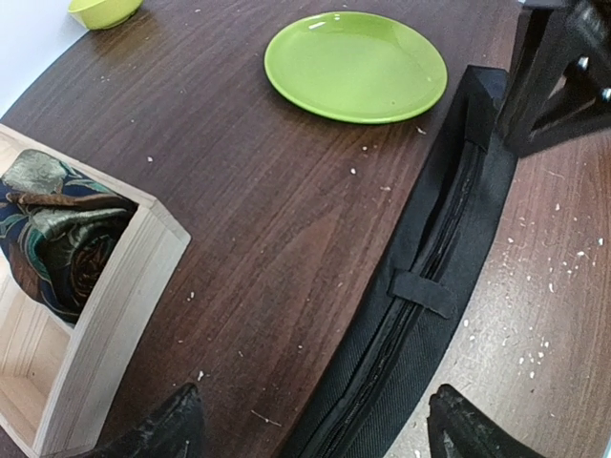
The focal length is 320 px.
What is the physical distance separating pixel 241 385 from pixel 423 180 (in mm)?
174

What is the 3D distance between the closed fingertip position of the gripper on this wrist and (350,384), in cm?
7.7

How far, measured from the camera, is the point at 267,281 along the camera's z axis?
0.607 feet

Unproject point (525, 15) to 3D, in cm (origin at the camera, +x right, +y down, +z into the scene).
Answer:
(12.0, -12.6, 12.4)

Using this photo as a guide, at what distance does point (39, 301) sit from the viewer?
115mm

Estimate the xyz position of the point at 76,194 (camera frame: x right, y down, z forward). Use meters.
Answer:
(-0.119, -0.022, 0.131)

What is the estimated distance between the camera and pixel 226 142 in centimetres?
22.2

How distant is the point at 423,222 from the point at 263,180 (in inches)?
4.24

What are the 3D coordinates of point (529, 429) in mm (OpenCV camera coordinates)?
(136, 121, 147)

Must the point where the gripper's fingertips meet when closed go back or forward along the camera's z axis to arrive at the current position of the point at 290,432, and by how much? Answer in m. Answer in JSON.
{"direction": "forward", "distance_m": 0.061}

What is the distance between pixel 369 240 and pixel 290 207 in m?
0.054

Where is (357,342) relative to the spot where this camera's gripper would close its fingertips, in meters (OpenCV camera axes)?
(0.023, 0.005, 0.079)

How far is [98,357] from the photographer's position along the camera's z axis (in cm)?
13.6

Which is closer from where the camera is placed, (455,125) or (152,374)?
(152,374)

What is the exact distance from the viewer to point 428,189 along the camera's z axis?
8.15 inches

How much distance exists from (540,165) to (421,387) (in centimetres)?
20.2

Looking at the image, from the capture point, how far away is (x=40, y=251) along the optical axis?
0.102 metres

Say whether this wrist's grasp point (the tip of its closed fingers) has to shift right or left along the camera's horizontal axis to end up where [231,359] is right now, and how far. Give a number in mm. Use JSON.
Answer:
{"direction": "left", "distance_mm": 47}

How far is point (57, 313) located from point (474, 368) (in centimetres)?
22.7

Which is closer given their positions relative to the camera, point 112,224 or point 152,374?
point 112,224

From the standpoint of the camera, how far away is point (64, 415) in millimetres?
113

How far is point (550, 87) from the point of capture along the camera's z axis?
4.52 inches

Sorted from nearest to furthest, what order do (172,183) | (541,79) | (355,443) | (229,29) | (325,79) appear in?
(541,79) → (355,443) → (172,183) → (325,79) → (229,29)

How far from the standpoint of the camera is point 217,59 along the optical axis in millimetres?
260

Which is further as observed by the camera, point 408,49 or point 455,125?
point 408,49

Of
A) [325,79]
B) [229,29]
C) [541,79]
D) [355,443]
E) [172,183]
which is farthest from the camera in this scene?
[229,29]

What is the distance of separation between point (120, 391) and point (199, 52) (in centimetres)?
29.6
